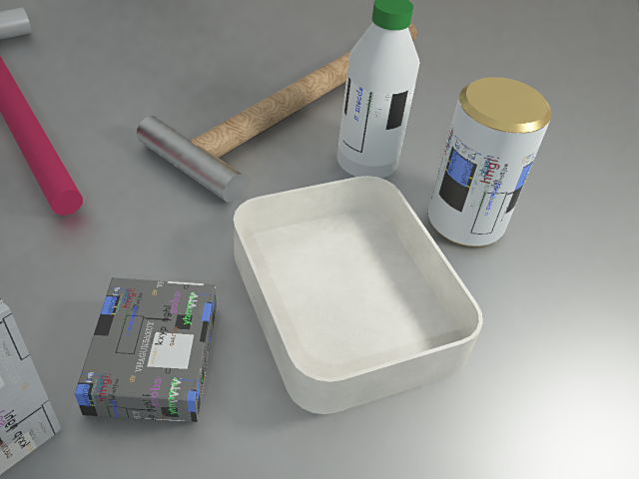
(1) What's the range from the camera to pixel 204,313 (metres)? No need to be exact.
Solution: 0.43
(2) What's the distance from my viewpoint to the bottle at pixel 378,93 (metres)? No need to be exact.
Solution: 0.51
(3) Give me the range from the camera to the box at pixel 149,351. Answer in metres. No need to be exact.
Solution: 0.41
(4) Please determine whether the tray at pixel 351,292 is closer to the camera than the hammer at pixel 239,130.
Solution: yes
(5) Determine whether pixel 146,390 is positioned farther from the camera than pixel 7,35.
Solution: no
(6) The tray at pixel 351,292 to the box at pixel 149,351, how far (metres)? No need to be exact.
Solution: 0.15
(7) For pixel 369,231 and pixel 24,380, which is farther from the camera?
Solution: pixel 369,231
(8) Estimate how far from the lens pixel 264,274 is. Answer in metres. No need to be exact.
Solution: 0.49
